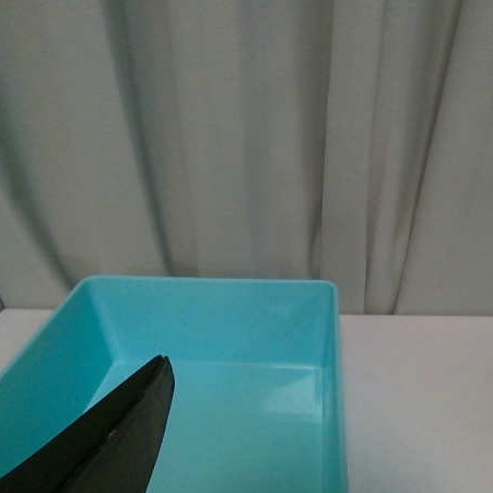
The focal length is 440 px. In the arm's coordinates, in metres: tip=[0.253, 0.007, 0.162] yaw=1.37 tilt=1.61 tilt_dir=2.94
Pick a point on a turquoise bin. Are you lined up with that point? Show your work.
Turquoise bin: at (253, 453)
Spot straight below the gripper: below the picture
Gap right in the picture ≈ -0.044 m
Gap up in the picture ≈ 0.176 m
Picture right, in the arm's axes = (cos(yaw), sin(yaw)) = (cos(1.37), sin(1.37)) = (0.199, 0.980)
Picture up, in the arm's axes = (-sin(yaw), cos(yaw)) = (-0.980, 0.199)
Move = gap right × picture right + gap up × picture up = -0.044 × (0.199, 0.980) + 0.176 × (-0.980, 0.199) = (-0.181, -0.008) m
Target = tip + move = (0.253, 0.007) + (-0.181, -0.008) = (0.072, -0.001) m
Length of the move = √((-0.181)² + (-0.008)²) = 0.181 m
Lined up (within 0.02 m)? 0.181 ≥ 0.02, so no
